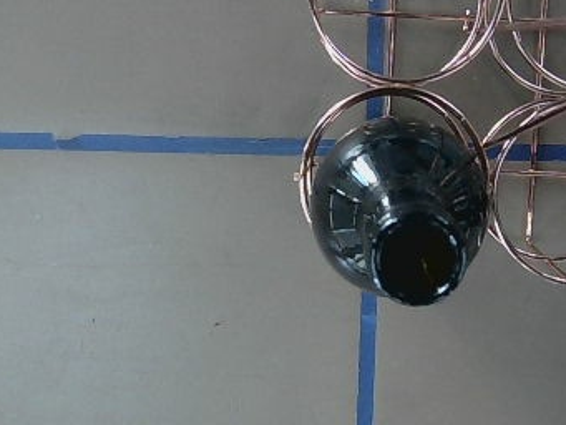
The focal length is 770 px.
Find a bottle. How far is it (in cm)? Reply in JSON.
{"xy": [415, 208], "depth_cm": 20.7}
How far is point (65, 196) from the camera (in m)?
0.459
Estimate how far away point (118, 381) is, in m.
0.474
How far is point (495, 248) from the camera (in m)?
0.462
